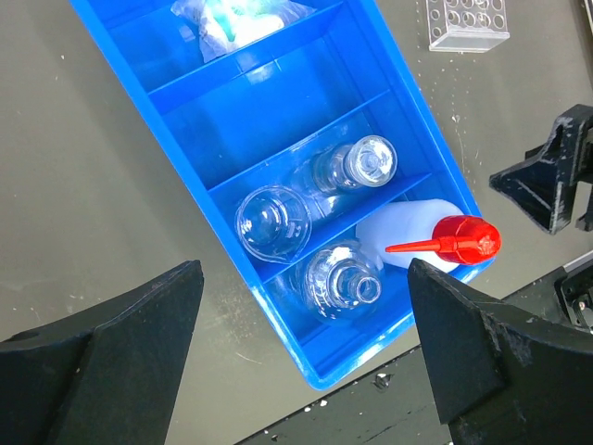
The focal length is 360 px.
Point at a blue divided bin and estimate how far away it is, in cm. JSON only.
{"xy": [235, 120], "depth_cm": 33.4}
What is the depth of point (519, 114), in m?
0.427
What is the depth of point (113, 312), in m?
0.090
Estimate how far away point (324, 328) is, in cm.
34.1
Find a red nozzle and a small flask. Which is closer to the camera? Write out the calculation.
Red nozzle: pixel (464, 240), depth ≈ 22.9 cm
Small flask: pixel (348, 167), depth ≈ 27.4 cm
Depths: 22.9 < 27.4
Answer: red nozzle
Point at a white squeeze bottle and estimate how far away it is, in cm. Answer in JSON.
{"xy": [429, 231], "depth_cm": 26.0}
